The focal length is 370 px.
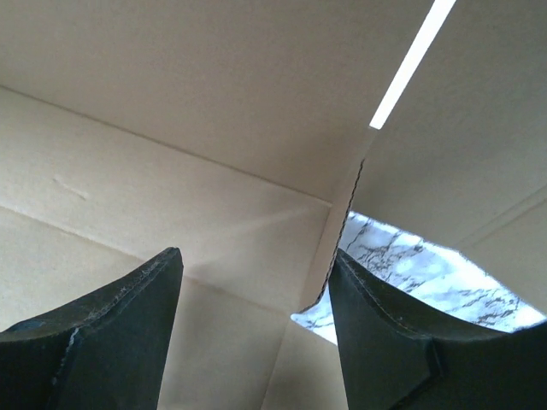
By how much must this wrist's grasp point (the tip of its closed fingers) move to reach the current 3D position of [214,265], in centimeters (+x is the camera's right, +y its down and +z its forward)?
(-1.9, 0.7, 2.3)

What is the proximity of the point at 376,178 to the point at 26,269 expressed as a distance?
0.524ft

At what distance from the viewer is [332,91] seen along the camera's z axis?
128 millimetres

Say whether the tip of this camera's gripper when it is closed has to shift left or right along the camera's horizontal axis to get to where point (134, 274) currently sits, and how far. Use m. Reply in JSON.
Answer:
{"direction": "left", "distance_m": 0.034}

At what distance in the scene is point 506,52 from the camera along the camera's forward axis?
0.333 ft

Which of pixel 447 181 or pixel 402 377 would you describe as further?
pixel 447 181

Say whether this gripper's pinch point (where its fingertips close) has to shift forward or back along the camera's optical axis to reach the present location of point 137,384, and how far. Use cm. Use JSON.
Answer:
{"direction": "back", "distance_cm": 5.1}

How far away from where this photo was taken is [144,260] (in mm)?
170

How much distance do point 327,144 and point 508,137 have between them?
0.06m

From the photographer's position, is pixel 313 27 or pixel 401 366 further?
pixel 313 27

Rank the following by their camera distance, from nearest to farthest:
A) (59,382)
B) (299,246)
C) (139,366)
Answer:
(59,382), (139,366), (299,246)

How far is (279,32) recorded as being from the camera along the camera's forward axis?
114 millimetres

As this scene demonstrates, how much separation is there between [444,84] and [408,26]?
0.075ft

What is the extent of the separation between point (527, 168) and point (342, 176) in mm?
70

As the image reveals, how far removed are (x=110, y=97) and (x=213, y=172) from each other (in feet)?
0.19

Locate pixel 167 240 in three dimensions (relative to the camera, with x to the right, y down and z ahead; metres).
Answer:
(-0.050, 0.017, 0.174)

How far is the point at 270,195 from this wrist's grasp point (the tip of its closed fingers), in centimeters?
4.6

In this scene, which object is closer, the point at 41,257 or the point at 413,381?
the point at 413,381

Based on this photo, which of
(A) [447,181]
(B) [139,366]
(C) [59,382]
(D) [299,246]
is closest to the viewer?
(C) [59,382]

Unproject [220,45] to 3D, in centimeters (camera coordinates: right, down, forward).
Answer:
(-1.8, -5.4, 12.6)

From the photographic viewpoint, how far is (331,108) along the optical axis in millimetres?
134

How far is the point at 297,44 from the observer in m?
0.12

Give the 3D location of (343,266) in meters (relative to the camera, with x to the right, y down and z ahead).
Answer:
(0.023, 0.020, 0.121)

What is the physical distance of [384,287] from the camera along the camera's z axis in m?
0.10

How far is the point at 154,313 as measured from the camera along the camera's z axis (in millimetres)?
111

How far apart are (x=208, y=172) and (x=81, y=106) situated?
0.07 meters

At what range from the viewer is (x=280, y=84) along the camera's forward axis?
13.2 cm
